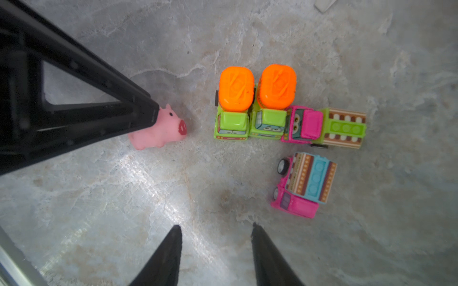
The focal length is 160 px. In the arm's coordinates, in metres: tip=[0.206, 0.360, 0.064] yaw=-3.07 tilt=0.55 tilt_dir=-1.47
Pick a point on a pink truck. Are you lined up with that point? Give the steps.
Pink truck: pixel (325, 128)
Where the gripper would land: (216, 207)
Gap right in the picture ≈ 0.079 m
Gap up in the picture ≈ 0.062 m
Picture right, in the arm's axes = (cos(yaw), sin(yaw)) = (cos(-3.07), sin(-3.07)) = (-0.997, -0.072)
Picture up, in the arm's axes = (-sin(yaw), cos(yaw)) = (0.072, -0.997)
Move = gap right × picture right + gap up × picture up = 0.079 × (-0.997, -0.072) + 0.062 × (0.072, -0.997) = (-0.074, -0.068) m
New position = tip + move = (0.206, 0.360) + (-0.074, -0.068) = (0.132, 0.292) m
Length of the move = √((-0.074)² + (-0.068)²) = 0.100 m
Lined up (within 0.02 m)? 0.100 ≥ 0.02, so no
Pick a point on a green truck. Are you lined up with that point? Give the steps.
Green truck: pixel (234, 104)
Where the gripper would land: (216, 207)
Gap right in the picture ≈ 0.014 m
Gap up in the picture ≈ 0.077 m
Picture right, in the arm's axes = (cos(yaw), sin(yaw)) = (cos(-3.07), sin(-3.07)) = (-0.997, -0.072)
Picture up, in the arm's axes = (-sin(yaw), cos(yaw)) = (0.072, -0.997)
Move = gap right × picture right + gap up × picture up = 0.014 × (-0.997, -0.072) + 0.077 × (0.072, -0.997) = (-0.008, -0.078) m
New position = tip + move = (0.206, 0.360) + (-0.008, -0.078) = (0.198, 0.282) m
Length of the move = √((-0.008)² + (-0.078)²) = 0.078 m
Lined up (within 0.02 m)? 0.078 ≥ 0.02, so no
